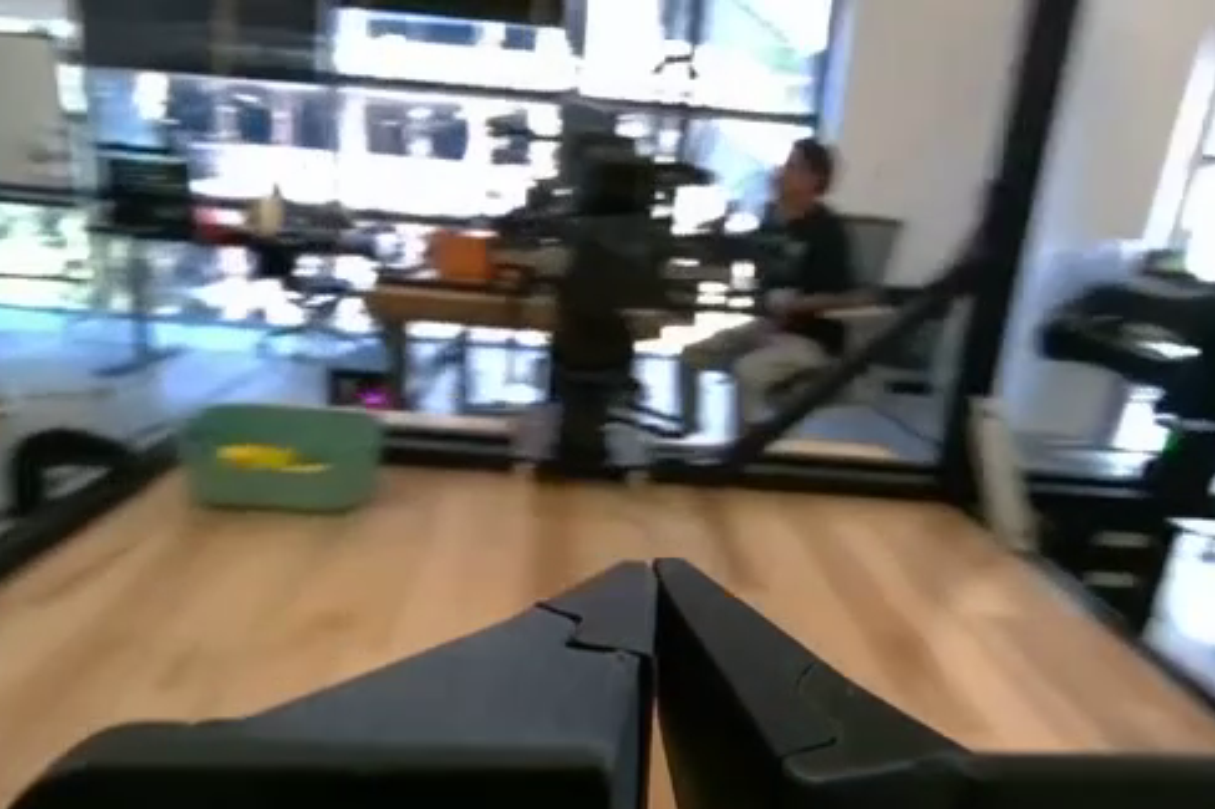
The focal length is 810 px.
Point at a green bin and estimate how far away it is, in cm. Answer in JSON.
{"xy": [275, 459], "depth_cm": 67.0}
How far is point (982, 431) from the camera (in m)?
0.734
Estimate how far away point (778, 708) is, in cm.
6.5
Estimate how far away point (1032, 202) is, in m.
0.693
